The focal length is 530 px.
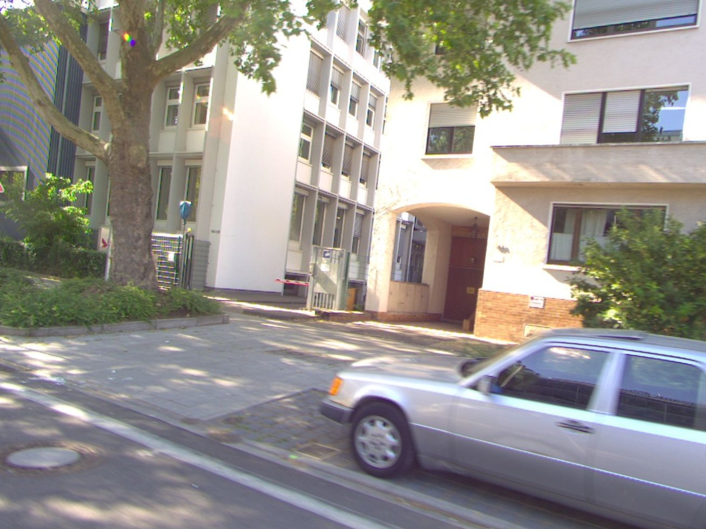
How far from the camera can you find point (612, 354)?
365cm

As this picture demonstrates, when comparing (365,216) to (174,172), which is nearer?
(174,172)

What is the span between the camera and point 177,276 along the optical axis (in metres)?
22.1

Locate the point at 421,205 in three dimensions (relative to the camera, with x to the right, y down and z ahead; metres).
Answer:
(2.34, -1.92, 18.00)

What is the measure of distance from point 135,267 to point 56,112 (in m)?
3.68

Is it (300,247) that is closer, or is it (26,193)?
(26,193)

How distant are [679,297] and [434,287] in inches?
511

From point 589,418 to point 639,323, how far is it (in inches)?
227

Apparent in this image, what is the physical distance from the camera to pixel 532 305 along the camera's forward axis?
14.8 meters

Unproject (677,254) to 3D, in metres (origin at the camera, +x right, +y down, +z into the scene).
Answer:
(6.53, -0.21, 10.20)

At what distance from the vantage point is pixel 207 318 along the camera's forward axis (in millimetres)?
11967

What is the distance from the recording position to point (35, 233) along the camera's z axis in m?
22.8

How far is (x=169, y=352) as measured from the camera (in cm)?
900

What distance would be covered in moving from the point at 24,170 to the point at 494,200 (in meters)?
23.8

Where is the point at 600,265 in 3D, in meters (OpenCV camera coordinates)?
(5.10, 0.02, 10.54)

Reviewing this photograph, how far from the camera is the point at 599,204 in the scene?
1422cm

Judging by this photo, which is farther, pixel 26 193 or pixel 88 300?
pixel 26 193

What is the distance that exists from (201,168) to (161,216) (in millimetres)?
3932

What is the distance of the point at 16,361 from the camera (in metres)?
7.48

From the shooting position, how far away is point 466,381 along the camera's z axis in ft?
13.9

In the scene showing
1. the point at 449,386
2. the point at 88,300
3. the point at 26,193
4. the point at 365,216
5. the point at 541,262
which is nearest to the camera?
the point at 449,386

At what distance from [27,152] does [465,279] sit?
22.3 metres

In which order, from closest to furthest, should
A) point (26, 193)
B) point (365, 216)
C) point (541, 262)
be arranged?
point (541, 262), point (26, 193), point (365, 216)
